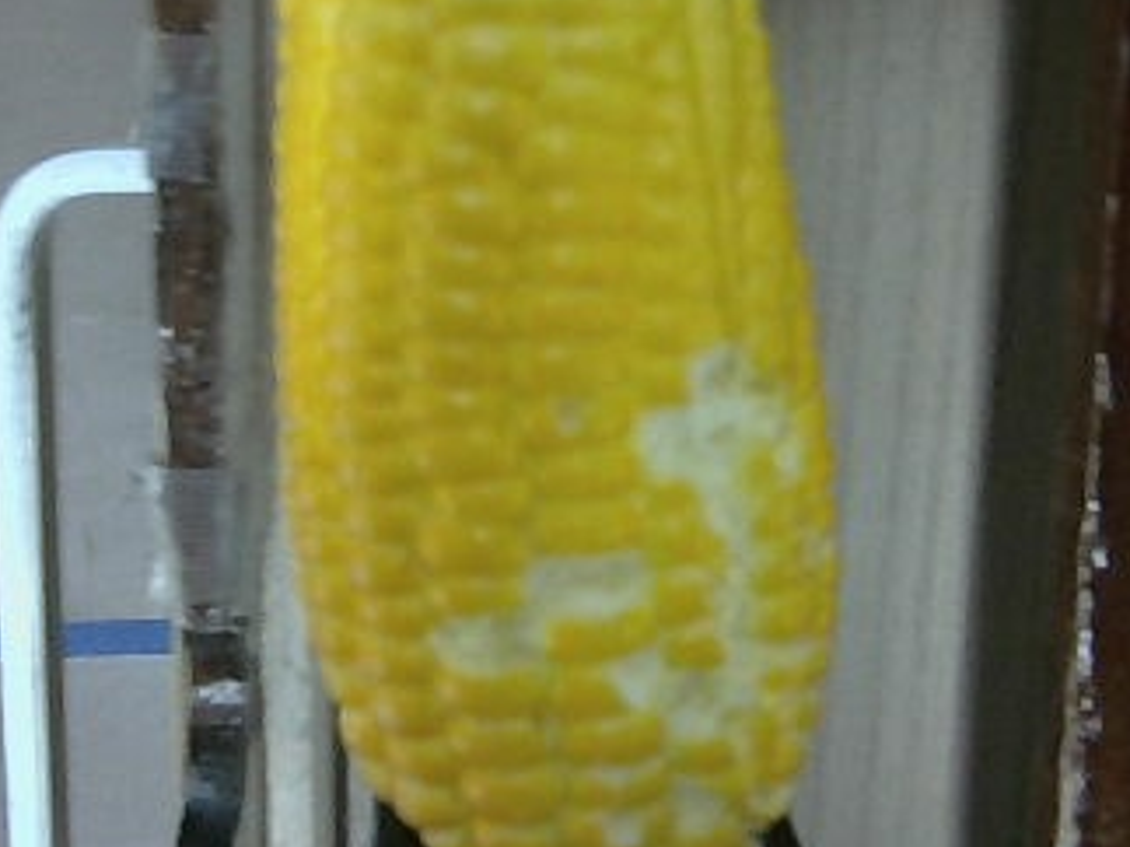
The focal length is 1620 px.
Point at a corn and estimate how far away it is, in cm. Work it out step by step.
Position in the image: (554, 393)
Endpoints: (283, 302), (803, 262)
Apparent span = √((803 - 283)² + (302 - 262)²) = 522 px
Real span ≈ 3.8 cm
Distance = focal length · real span / apparent span = 1620 · 3.8 / 522 = 11.8 cm
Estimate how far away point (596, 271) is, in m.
0.11
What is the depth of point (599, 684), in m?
0.12
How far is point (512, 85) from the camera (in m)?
0.11
